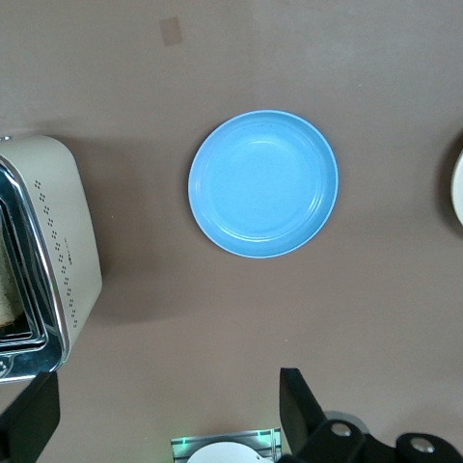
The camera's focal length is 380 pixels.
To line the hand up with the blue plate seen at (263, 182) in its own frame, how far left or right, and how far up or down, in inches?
The in-plane displacement from the gripper axis to the blue plate seen at (263, 182) amounts to 4.1 inches right and 4.1 inches up.
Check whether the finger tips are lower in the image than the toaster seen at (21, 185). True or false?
True.
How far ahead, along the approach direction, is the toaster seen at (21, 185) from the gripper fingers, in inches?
Close to 7.2 inches.
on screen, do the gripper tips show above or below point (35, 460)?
The gripper tips appear above point (35, 460) in the 2D image.
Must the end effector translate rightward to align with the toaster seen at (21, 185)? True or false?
False.
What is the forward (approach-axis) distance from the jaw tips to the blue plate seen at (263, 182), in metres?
Close to 0.355 metres.
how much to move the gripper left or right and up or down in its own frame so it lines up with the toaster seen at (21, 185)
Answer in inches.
To line the gripper up with the toaster seen at (21, 185) in its own frame, it should move 5.8 inches left and 3.6 inches up.
